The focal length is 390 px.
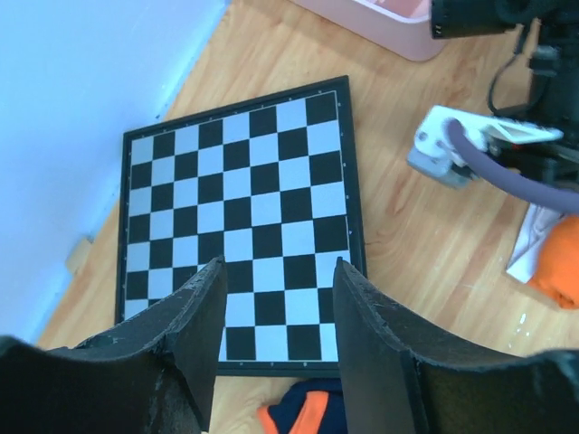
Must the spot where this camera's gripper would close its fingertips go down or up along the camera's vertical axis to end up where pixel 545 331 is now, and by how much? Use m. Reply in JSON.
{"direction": "down", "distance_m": 0.081}

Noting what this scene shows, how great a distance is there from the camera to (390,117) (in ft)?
1.409

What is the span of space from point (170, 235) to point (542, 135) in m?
0.389

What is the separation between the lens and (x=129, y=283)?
19.07 inches

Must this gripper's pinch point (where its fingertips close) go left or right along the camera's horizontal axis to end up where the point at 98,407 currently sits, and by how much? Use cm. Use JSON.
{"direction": "left", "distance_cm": 2.0}

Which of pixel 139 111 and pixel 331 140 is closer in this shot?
pixel 331 140

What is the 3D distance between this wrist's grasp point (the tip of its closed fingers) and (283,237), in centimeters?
27.4

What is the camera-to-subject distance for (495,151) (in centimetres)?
27.0

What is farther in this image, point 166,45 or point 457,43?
point 166,45

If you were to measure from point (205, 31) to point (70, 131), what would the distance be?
0.756 feet

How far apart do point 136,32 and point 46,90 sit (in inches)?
5.06

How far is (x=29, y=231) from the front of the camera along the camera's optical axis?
48.7 centimetres

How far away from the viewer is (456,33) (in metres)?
0.264

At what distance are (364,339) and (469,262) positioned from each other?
1.051 feet

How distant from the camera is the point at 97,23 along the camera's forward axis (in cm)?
43.3

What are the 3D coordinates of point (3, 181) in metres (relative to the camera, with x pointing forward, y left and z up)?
(0.432, 0.323, 0.040)

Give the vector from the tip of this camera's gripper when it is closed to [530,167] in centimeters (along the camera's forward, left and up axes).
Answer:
(10.3, -15.9, 5.1)

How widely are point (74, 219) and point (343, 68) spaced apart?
1.335ft

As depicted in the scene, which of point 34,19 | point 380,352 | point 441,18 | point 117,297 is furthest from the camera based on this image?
point 117,297

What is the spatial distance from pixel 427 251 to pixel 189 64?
16.03 inches

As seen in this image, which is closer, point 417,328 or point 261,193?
point 417,328

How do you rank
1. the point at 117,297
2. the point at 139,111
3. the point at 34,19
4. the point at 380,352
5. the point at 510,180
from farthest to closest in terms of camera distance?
1. the point at 139,111
2. the point at 117,297
3. the point at 34,19
4. the point at 510,180
5. the point at 380,352

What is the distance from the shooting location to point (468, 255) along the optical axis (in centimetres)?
37.3

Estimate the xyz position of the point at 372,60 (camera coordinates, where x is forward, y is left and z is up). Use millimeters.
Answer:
(451, -95, 181)

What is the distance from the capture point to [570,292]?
0.307 metres

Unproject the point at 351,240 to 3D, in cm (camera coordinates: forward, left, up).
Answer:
(39.6, -6.2, -2.4)

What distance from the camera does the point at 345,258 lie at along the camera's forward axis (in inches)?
15.52
